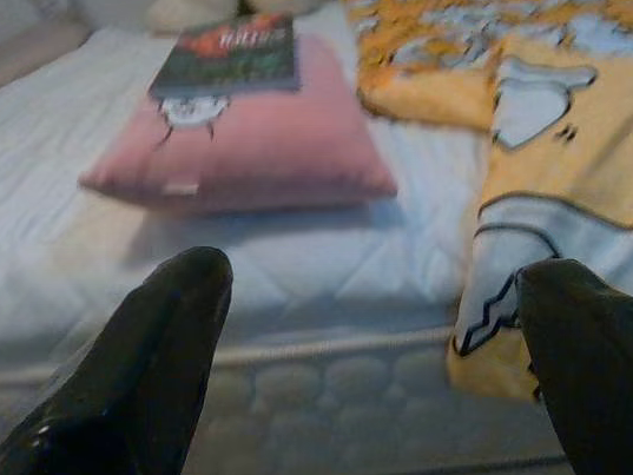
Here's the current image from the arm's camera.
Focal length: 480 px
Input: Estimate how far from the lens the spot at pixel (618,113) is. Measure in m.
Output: Estimated at 0.438 meters.
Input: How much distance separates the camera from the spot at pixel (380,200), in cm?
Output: Maybe 46.9 centimeters.
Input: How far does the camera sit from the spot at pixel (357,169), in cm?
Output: 41.7 centimeters or so.
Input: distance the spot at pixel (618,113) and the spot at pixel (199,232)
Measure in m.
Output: approx 0.415 meters
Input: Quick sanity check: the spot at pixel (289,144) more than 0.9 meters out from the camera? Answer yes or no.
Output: no
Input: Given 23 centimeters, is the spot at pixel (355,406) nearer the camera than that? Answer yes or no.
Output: no
